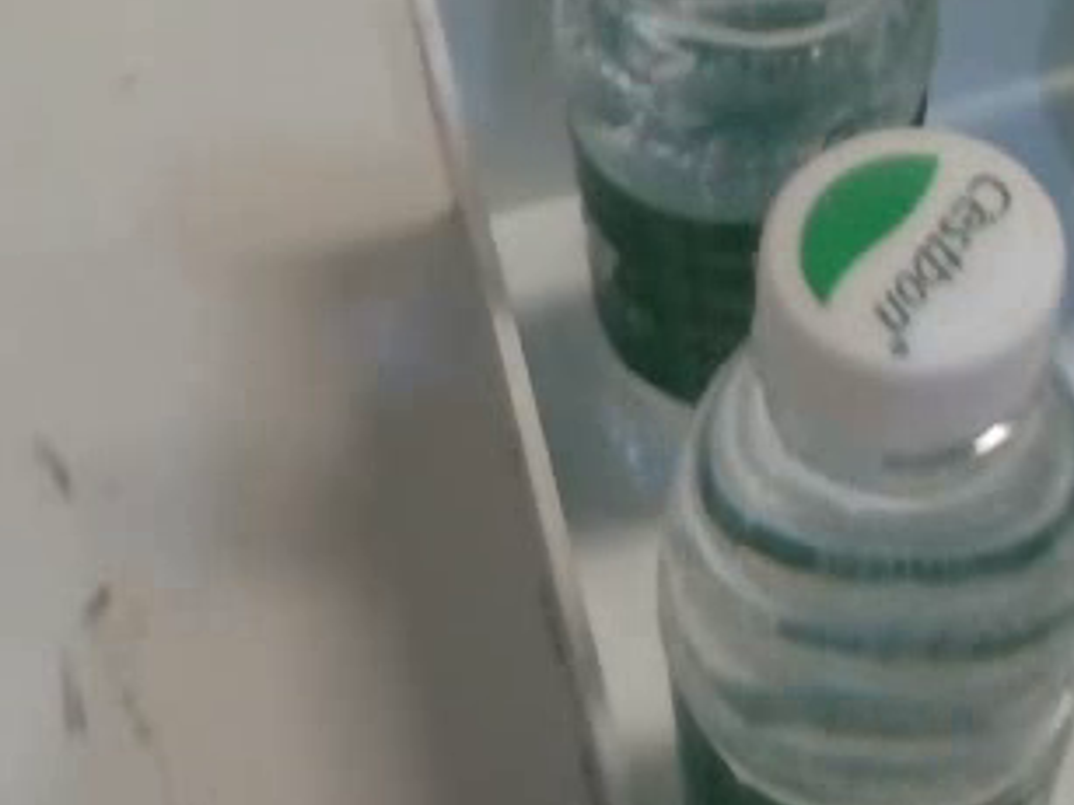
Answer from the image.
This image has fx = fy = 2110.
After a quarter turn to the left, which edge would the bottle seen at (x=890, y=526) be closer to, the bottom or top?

top

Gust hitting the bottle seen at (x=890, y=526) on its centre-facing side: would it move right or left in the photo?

right

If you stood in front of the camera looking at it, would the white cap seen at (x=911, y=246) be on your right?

no

